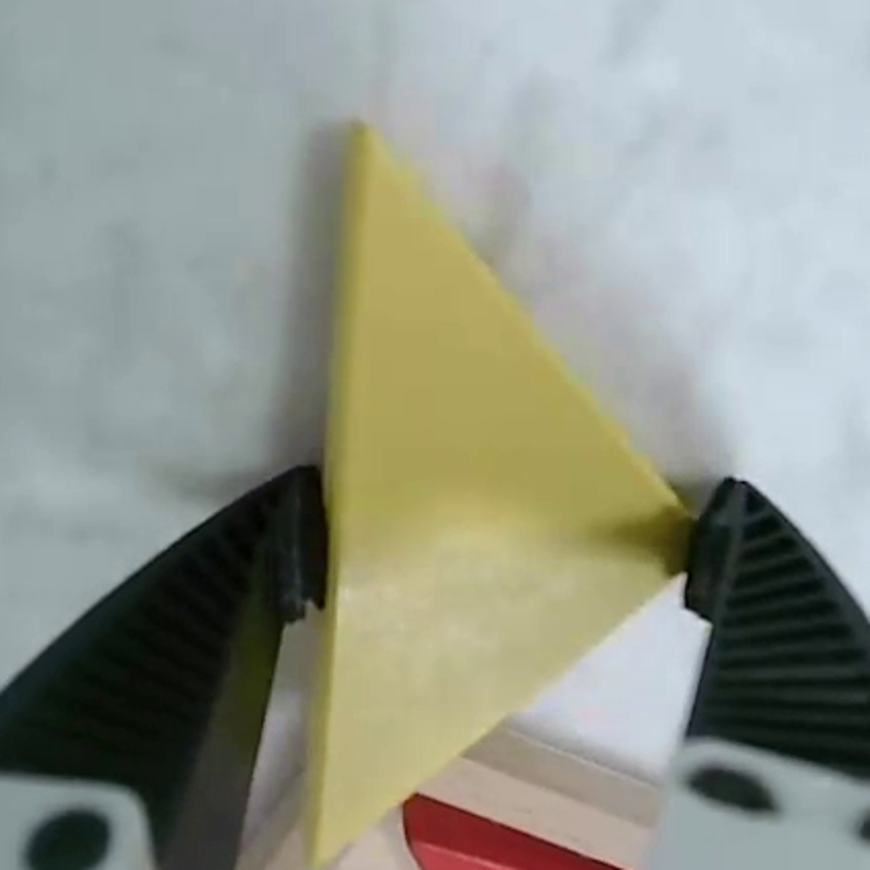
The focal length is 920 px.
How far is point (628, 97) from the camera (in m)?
0.096
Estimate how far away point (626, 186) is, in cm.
10.0
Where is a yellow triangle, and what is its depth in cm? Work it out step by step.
Position in the image: (500, 527)
Opposite edges: (328, 493), (683, 512)
Apparent size = √((683 - 328)² + (512 - 493)²) = 356 px
Actual size ≈ 4.4 cm
Depth = focal length · actual size / apparent size = 920 · 4.4 / 356 = 11.4 cm
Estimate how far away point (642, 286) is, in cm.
10.6
